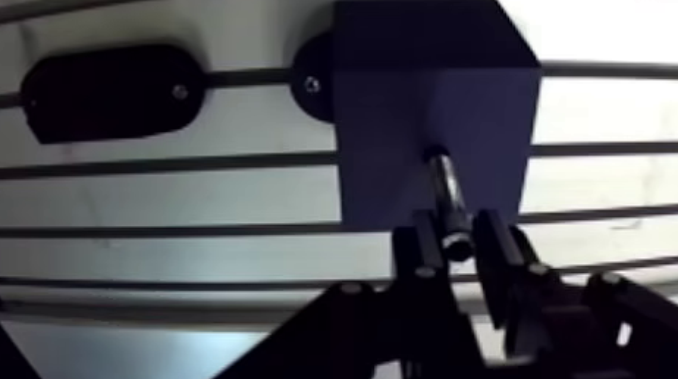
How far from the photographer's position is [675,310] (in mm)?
113

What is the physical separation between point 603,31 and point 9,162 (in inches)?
13.41

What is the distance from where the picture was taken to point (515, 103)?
7.67 inches

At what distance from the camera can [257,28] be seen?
0.25 metres

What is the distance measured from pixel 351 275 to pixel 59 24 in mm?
227

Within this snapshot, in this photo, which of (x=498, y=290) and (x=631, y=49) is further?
(x=631, y=49)

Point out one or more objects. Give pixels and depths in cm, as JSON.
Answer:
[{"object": "flat black oval holder", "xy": [109, 91], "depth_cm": 25.6}, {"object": "dark blue block", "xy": [430, 116], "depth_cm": 19.9}]

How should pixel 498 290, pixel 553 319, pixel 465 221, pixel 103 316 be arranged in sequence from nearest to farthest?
pixel 553 319, pixel 498 290, pixel 465 221, pixel 103 316

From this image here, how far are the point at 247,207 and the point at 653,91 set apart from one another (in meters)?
0.24

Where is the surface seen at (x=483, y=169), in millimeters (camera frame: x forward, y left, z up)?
(213, -56, 8)

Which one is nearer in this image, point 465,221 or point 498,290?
point 498,290

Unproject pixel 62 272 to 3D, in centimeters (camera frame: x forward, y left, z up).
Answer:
(36.2, 19.6, -5.9)

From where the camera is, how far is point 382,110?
198 millimetres

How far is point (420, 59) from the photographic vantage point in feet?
0.64

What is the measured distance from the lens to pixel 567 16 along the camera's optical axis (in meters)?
0.24

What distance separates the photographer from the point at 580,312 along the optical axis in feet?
0.36

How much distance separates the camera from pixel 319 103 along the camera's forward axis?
0.26 metres

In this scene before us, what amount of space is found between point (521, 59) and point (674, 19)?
12.0cm
